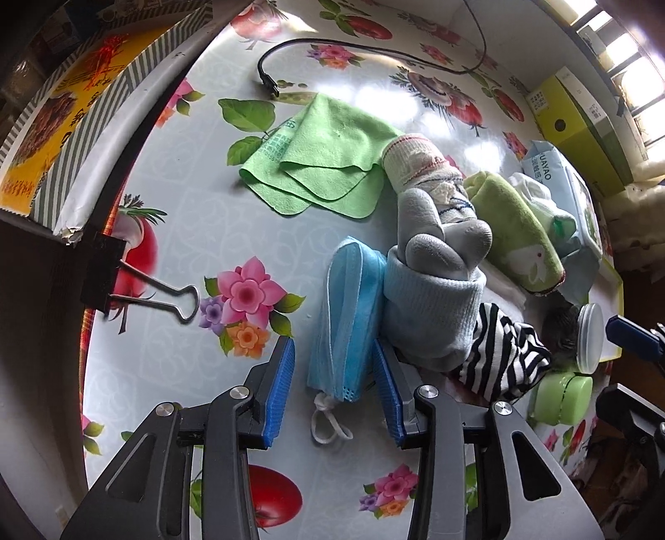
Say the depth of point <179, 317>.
Around 5.2 in.
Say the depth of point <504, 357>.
Around 4.5 in.
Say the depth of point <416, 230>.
Around 4.3 in.
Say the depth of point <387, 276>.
Around 4.7 in.
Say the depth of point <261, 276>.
Around 5.7 in.
